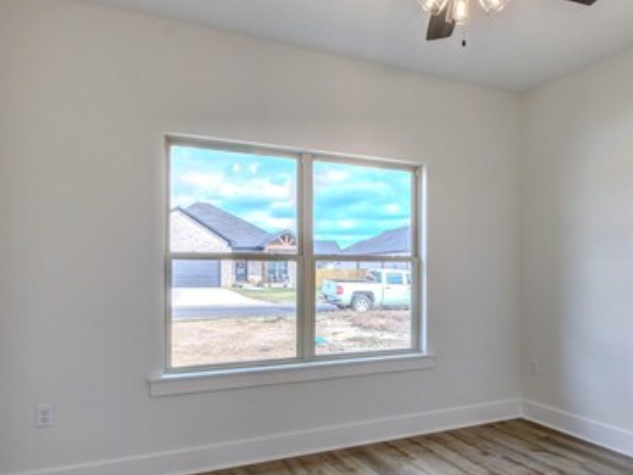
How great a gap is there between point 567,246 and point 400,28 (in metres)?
2.04

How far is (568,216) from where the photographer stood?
378 centimetres

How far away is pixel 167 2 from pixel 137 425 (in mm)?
2473

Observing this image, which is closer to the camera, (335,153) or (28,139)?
(28,139)

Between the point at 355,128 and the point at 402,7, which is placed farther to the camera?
the point at 355,128

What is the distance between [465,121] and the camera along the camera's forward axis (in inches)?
163

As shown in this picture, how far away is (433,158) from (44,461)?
3.22m

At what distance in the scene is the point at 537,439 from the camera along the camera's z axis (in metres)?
3.53

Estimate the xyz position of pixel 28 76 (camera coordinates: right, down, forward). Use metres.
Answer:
(-1.53, -0.86, 3.17)

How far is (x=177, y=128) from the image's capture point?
3.40 m

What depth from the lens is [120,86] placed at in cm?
332

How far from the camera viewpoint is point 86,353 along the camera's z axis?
124 inches

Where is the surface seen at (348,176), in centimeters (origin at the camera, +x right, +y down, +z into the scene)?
(26, -45, 387)

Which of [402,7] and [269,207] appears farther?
[269,207]

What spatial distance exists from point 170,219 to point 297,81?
1.26 metres

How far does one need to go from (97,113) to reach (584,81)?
3324mm

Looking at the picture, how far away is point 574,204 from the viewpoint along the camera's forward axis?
374 centimetres

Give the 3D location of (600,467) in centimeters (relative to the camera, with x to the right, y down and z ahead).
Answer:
(182, 148, 295)

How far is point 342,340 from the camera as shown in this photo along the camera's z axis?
3.76 m

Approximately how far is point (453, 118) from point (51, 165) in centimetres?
278

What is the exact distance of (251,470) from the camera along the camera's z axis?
10.6 feet
